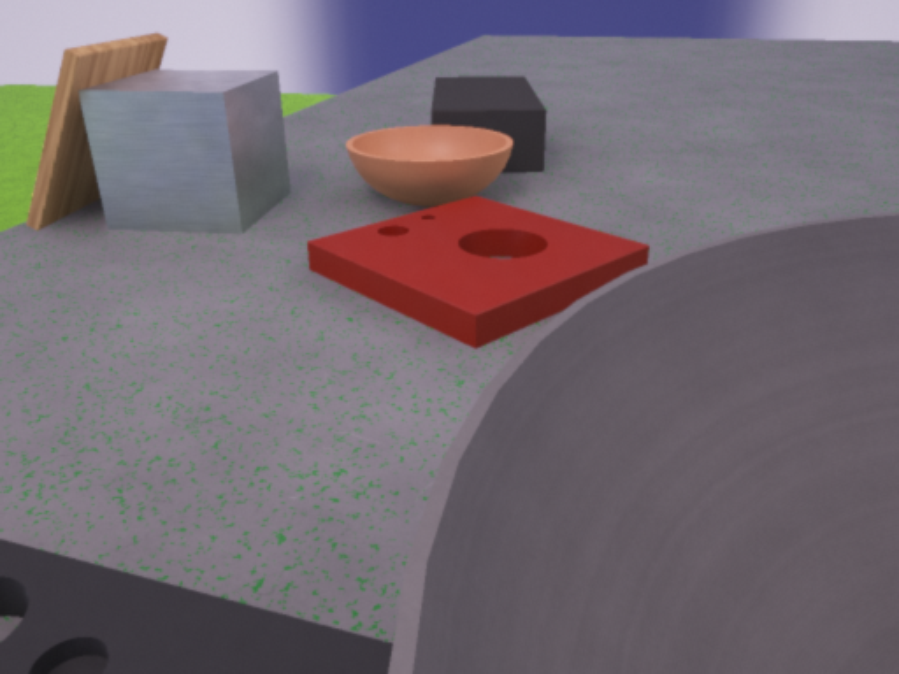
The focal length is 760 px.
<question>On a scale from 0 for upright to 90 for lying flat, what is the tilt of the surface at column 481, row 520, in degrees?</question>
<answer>18</answer>
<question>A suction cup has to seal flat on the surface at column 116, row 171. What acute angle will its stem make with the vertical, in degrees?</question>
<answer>90</answer>
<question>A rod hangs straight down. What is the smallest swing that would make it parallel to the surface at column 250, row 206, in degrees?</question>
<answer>0</answer>
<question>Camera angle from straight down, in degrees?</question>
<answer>64</answer>
